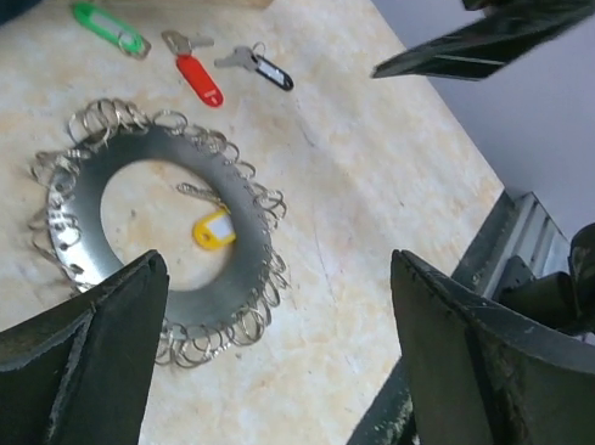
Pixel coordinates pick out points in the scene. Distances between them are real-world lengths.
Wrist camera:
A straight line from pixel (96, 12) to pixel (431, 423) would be 32.6cm long.
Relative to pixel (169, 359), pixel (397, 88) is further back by 35.8cm.
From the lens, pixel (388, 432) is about 35.2cm away.
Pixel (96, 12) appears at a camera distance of 31.5cm.
